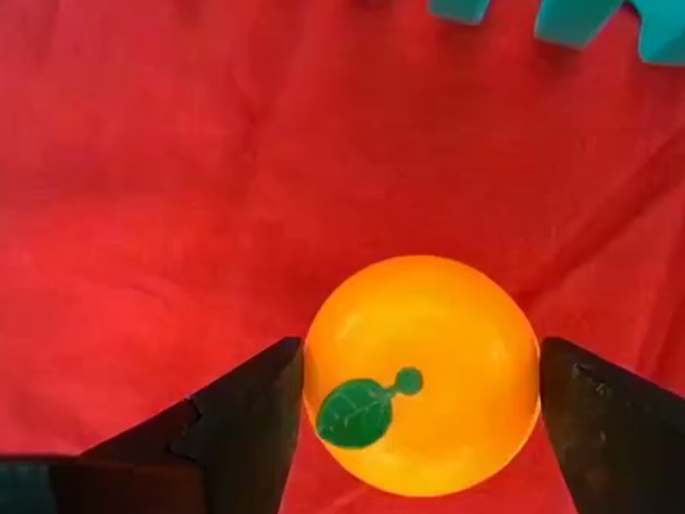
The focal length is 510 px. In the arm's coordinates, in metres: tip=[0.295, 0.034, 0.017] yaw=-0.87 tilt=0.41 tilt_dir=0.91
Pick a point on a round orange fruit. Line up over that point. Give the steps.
Round orange fruit: pixel (419, 347)
Where the gripper would land: (410, 363)
Error right in the picture ≈ 0.002 m
Error up in the picture ≈ 0.005 m
Picture right, in the arm's axes = (cos(yaw), sin(yaw)) = (cos(-0.87), sin(-0.87)) = (0.645, -0.764)
Picture up, in the arm's axes = (-sin(yaw), cos(yaw)) = (0.764, 0.645)
Move = error right × picture right + error up × picture up = 0.002 × (0.645, -0.764) + 0.005 × (0.764, 0.645) = (0.005, 0.002) m
Goal = tip + move = (0.295, 0.034) + (0.005, 0.002) = (0.300, 0.036) m
Length of the move = √(0.005² + 0.002²) = 0.005 m
Lined up to begin with (within 0.02 m)? 0.005 < 0.02, so yes
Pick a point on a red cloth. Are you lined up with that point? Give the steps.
Red cloth: pixel (179, 146)
Where the gripper would land: (410, 363)
Error right in the picture ≈ -0.064 m
Error up in the picture ≈ 0.058 m
Picture right, in the arm's axes = (cos(yaw), sin(yaw)) = (cos(-0.87), sin(-0.87)) = (0.645, -0.764)
Picture up, in the arm's axes = (-sin(yaw), cos(yaw)) = (0.764, 0.645)
Move = error right × picture right + error up × picture up = -0.064 × (0.645, -0.764) + 0.058 × (0.764, 0.645) = (0.003, 0.086) m
Goal = tip + move = (0.295, 0.034) + (0.003, 0.086) = (0.298, 0.120) m
Length of the move = √(0.003² + 0.086²) = 0.086 m
Lined up (within 0.02 m)? 0.086 ≥ 0.02, so no
